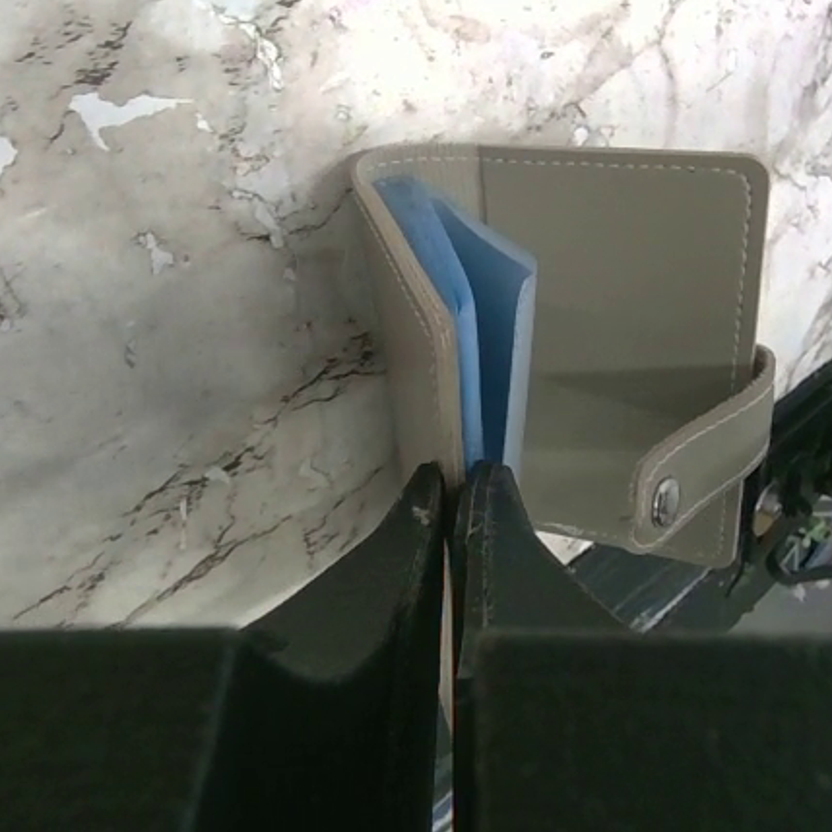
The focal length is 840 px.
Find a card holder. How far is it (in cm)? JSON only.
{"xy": [639, 224], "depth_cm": 17.9}
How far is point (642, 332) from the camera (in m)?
0.188
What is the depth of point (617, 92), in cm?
24.2
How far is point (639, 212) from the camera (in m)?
0.179
